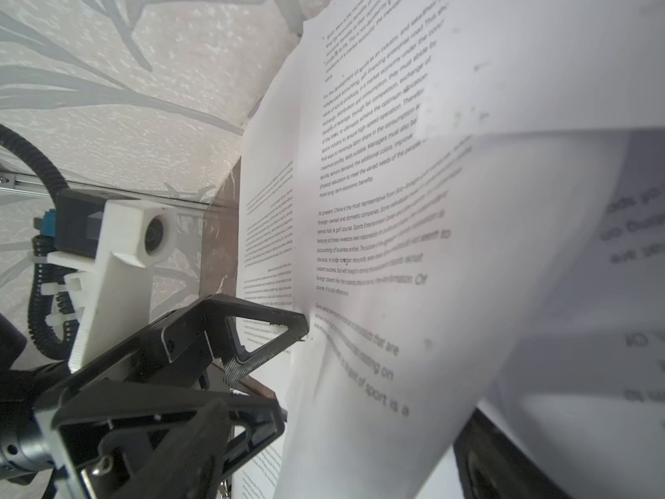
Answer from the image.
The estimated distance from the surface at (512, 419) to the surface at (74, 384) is 0.184 m.
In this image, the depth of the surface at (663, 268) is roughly 0.068 m.
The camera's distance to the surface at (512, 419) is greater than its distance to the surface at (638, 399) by 0.023 m.
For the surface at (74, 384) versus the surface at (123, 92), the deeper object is the surface at (123, 92).
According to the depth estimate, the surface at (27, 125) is 0.430 m from the camera.
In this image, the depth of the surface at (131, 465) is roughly 0.111 m.
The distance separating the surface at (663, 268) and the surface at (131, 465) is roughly 0.182 m.
